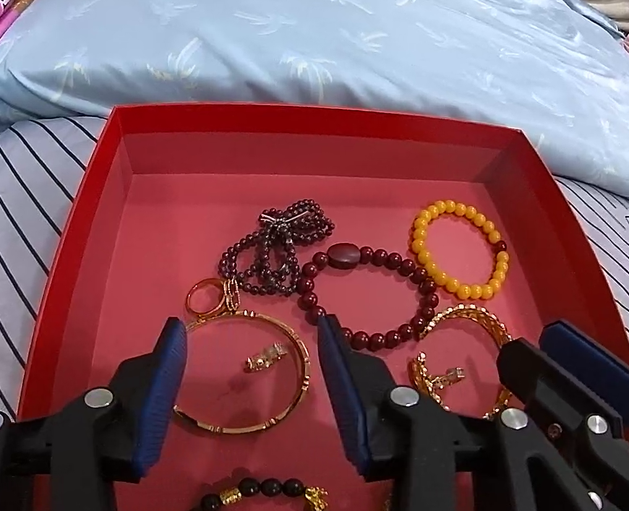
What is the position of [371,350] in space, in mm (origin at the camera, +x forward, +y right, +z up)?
(164, 26, -42)

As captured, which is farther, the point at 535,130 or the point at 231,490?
the point at 535,130

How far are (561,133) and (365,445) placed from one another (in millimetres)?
296

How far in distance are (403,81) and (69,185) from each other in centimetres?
22.4

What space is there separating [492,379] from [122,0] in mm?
397

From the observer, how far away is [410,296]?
183 millimetres

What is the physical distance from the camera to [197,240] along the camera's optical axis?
0.180 metres

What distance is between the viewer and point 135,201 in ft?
0.610

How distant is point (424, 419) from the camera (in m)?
0.073

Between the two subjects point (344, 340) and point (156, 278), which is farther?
point (156, 278)

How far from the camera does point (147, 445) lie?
0.068 meters

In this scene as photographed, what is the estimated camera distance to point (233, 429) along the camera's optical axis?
0.133 metres

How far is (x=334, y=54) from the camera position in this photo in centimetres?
23.7

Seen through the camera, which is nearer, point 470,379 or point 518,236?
point 470,379

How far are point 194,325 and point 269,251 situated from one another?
0.164ft

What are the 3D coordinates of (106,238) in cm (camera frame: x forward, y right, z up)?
(15.7, -9.6, 0.7)

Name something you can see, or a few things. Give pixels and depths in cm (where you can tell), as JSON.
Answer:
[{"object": "yellow bead bracelet", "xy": [460, 250]}, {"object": "red tray", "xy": [77, 250], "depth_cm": 12.7}, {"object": "dark purple bead strand", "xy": [278, 244]}, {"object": "thin gold bangle", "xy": [250, 374]}, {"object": "pale blue pillow", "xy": [312, 28], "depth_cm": 25.7}, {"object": "dark red bead bracelet", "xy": [364, 294]}]

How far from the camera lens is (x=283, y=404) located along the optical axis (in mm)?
146
